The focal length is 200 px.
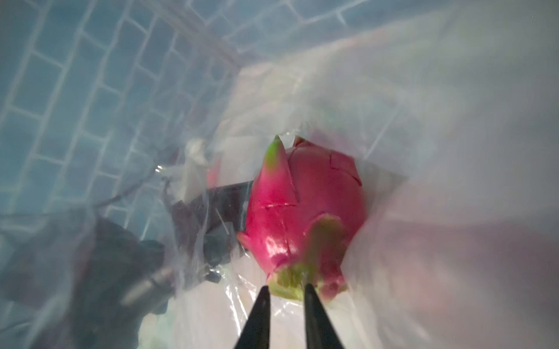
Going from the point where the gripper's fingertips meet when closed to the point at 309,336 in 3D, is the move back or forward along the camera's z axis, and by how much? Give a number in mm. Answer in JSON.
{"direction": "back", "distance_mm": 20}

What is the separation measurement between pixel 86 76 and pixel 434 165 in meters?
0.53

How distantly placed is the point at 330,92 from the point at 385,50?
2.56 inches

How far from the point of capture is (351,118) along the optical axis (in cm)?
20.6

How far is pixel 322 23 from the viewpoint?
0.924ft

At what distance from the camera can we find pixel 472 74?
0.14 metres

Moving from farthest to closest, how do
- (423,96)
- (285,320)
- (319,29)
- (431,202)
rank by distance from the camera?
(319,29), (285,320), (423,96), (431,202)

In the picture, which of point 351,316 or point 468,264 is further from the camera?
point 351,316

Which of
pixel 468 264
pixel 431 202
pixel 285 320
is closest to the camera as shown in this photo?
pixel 468 264

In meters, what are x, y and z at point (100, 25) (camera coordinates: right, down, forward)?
(-0.320, -0.256, 0.346)

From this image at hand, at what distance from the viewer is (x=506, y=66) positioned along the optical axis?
13.3 centimetres

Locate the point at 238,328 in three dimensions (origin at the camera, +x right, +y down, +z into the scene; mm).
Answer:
(-51, 161, 229)

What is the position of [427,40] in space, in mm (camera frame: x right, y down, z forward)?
(129, -116, 175)

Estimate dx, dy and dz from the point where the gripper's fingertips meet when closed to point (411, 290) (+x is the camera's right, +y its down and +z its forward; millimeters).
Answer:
(87, 19, 39)

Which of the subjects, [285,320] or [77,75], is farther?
[77,75]

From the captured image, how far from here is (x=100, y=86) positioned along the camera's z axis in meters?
0.36

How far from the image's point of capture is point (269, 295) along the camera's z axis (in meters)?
0.09

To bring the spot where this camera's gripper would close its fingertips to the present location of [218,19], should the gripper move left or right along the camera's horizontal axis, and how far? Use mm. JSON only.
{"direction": "left", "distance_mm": 125}

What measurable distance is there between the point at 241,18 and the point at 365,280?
1.375ft

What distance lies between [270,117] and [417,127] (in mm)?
205

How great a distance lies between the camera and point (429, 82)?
0.536ft

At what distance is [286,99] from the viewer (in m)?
0.30

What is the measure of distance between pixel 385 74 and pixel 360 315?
0.669ft

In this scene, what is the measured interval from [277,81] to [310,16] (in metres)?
0.10

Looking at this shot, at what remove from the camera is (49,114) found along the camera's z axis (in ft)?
1.09

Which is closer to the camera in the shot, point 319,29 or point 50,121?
point 319,29

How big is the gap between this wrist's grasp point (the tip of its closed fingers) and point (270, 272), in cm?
1.8
